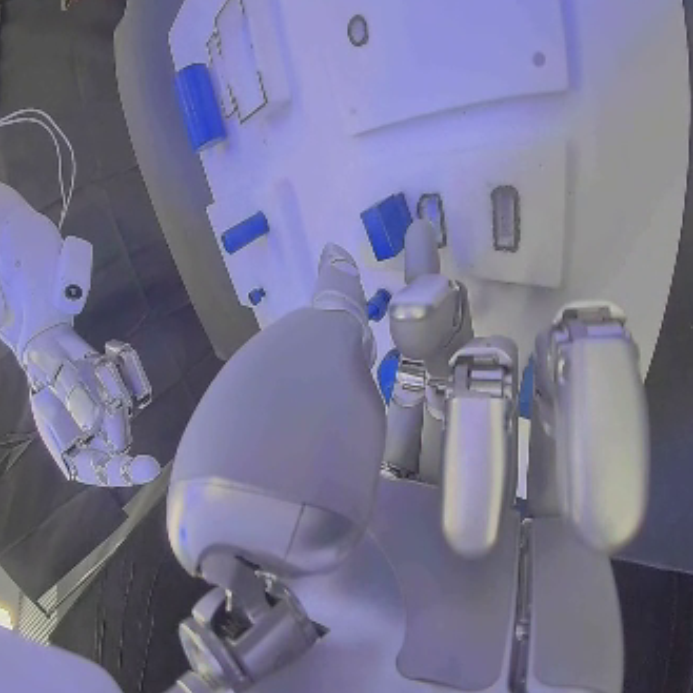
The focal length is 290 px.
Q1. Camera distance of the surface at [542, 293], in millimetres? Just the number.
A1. 116

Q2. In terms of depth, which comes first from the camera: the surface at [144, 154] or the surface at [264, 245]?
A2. surface at [264, 245]

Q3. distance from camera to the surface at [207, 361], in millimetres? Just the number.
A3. 1294

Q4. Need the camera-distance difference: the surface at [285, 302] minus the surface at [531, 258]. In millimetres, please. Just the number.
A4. 156

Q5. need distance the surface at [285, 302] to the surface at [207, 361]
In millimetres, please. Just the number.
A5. 1202

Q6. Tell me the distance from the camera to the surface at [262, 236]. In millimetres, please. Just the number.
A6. 233

